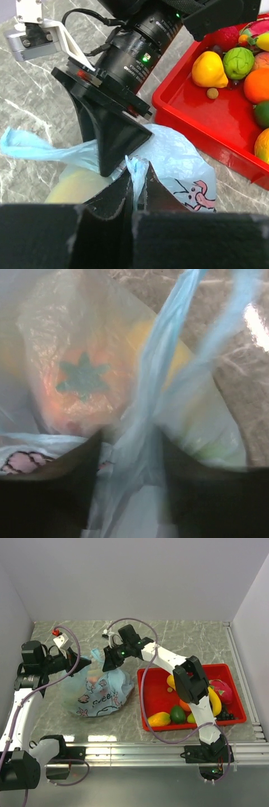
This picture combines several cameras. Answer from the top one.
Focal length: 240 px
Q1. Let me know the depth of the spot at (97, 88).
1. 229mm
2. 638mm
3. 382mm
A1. 1.

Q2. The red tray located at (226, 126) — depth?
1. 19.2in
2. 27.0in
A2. 1.

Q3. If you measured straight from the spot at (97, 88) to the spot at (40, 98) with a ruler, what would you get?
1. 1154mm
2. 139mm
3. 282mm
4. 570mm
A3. 3.

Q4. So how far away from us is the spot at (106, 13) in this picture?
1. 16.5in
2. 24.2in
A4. 2.

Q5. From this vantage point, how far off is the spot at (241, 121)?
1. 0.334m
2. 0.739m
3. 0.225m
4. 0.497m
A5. 4.

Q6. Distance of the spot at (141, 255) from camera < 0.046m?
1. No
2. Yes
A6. 2.

